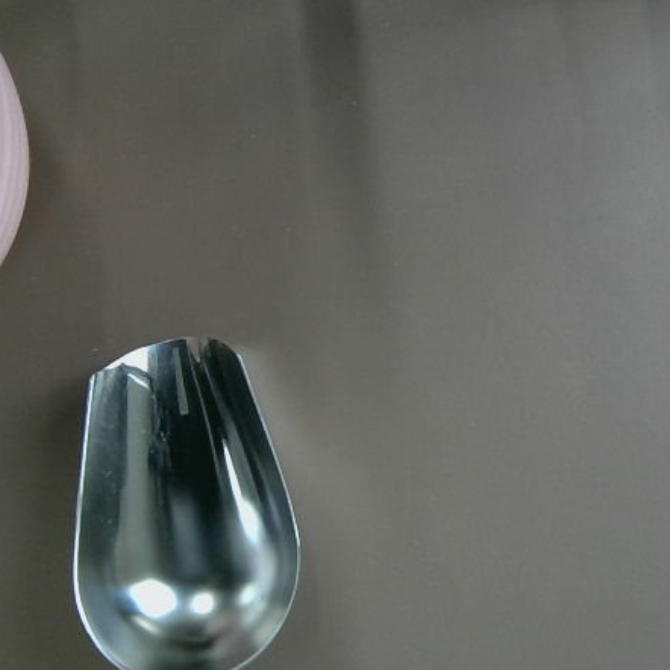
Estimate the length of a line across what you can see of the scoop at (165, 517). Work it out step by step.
Actual size ≈ 9.4 cm
Endpoints: (76, 517), (293, 517)
Apparent size = 293 - 76 = 217 px
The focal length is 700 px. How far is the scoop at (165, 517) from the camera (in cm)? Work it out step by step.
Distance from the camera = focal length × actual size / apparent size = 700 × 9.4 / 217 = 30.3 cm
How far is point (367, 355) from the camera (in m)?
0.34
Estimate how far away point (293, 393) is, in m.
0.34
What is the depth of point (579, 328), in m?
0.34
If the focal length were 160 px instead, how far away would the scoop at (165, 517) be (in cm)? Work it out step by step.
Distance from the camera = focal length × actual size / apparent size = 160 × 9.4 / 217 = 6.9 cm
